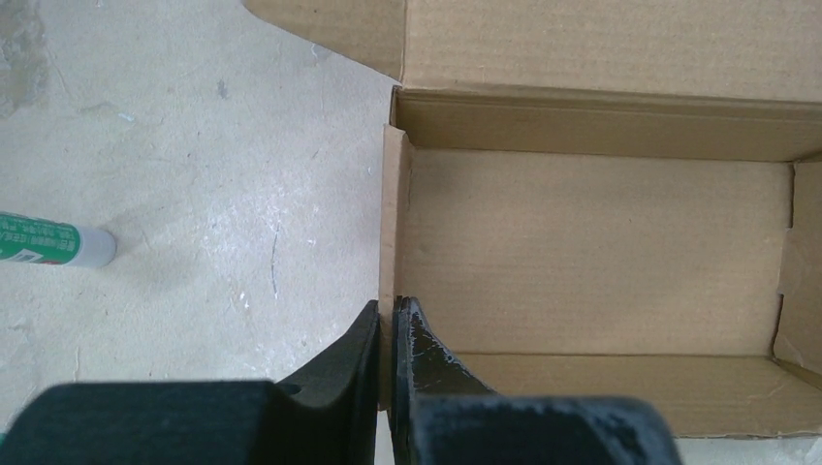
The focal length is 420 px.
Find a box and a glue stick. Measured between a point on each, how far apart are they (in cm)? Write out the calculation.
Box: at (600, 246), depth ≈ 18.6 cm
Glue stick: at (38, 241), depth ≈ 16.9 cm
Difference across the image ≈ 23.8 cm
Depth difference = 18.6 - 16.9 = 1.7 cm
Distance = √(difference across the image² + depth difference²) = √(23.8² + 1.7²) = 23.9 cm
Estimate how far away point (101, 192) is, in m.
0.21
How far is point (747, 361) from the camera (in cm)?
18.6
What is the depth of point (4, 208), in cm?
21.6
